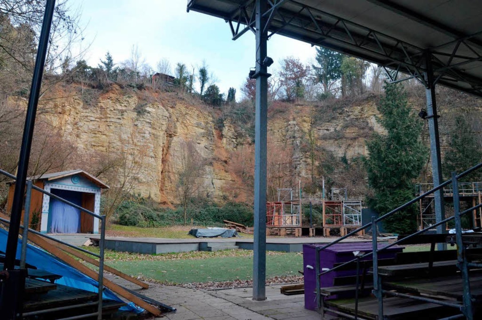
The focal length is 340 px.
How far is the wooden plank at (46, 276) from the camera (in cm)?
348.6
